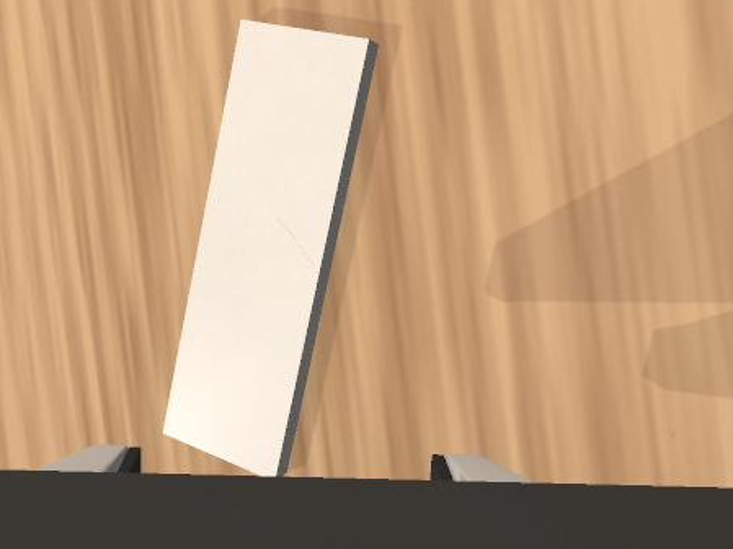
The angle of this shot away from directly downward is 21°.
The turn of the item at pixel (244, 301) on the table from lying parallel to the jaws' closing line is 79°.
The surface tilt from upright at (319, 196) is 90°.
